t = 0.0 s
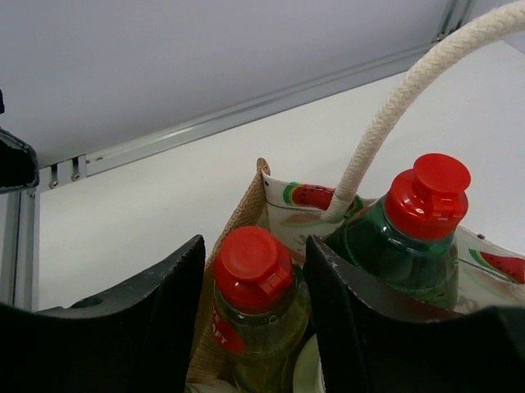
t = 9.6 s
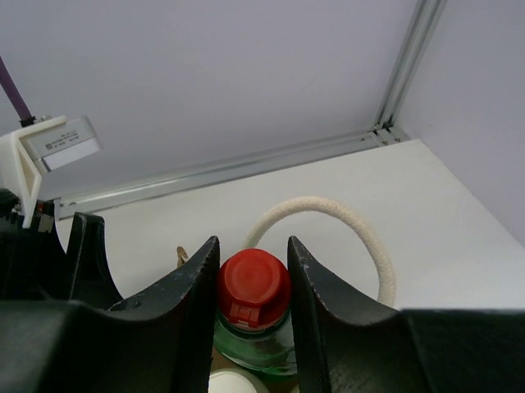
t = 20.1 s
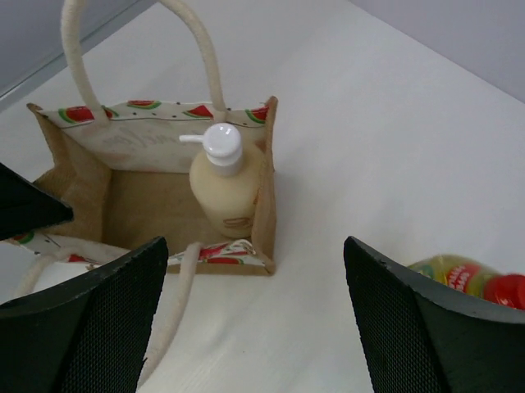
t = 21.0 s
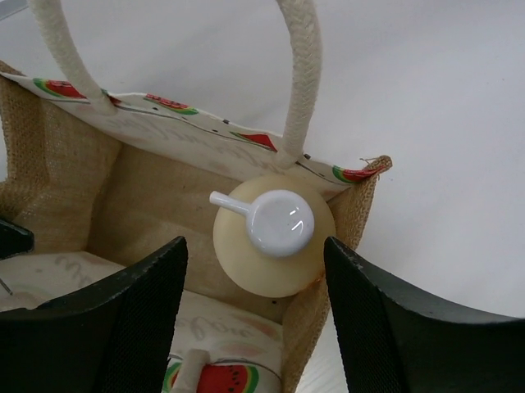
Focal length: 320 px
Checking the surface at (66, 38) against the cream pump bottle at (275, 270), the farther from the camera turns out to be the cream pump bottle at (275, 270).
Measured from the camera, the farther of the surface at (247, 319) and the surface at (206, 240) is the surface at (206, 240).
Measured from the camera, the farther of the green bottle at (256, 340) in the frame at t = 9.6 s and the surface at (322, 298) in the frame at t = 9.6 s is the green bottle at (256, 340) in the frame at t = 9.6 s.
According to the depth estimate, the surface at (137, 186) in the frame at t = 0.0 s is 39 centimeters from the camera.
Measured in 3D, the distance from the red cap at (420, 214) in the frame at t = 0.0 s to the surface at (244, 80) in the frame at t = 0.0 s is 41 centimeters.
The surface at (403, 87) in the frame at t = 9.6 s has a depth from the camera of 60 centimeters.
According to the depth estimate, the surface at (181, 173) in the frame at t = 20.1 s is 42 centimeters from the camera.
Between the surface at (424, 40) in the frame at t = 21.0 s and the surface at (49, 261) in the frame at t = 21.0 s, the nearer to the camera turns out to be the surface at (49, 261) in the frame at t = 21.0 s.
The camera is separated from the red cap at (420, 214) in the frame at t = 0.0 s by 12 centimeters.
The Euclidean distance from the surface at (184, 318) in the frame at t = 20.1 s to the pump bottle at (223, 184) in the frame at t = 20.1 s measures 18 centimeters.
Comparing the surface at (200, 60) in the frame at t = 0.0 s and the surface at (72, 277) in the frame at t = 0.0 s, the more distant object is the surface at (200, 60) in the frame at t = 0.0 s.
